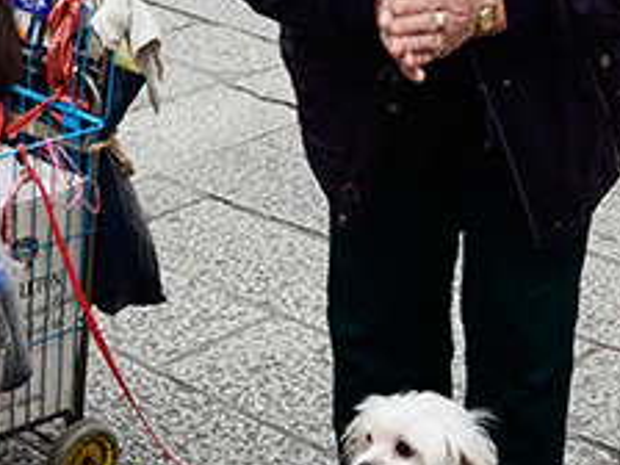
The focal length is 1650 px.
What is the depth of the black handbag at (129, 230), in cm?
292.6
